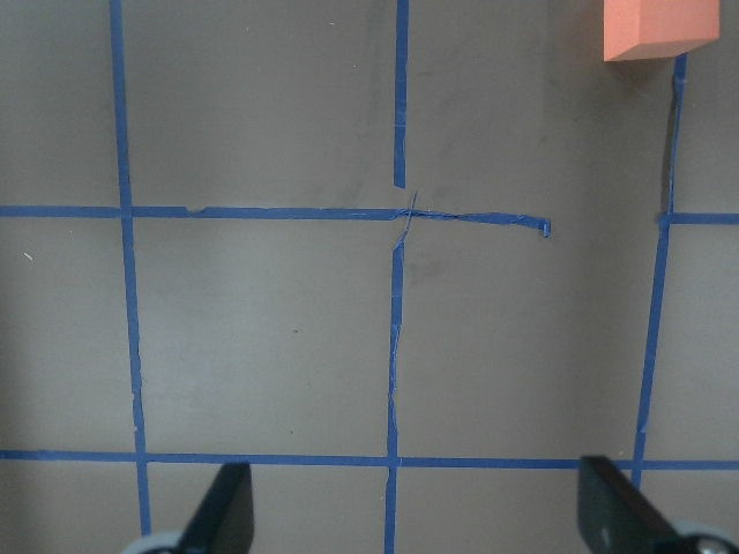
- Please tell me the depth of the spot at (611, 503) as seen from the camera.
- Approx. 0.125 m.
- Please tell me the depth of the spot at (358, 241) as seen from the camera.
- Approx. 0.486 m.
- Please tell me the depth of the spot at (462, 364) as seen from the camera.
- Approx. 0.506 m.
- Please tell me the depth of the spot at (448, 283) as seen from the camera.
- Approx. 0.492 m.
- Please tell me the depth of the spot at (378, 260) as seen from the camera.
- Approx. 0.489 m.
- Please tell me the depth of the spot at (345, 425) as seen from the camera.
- Approx. 0.518 m.
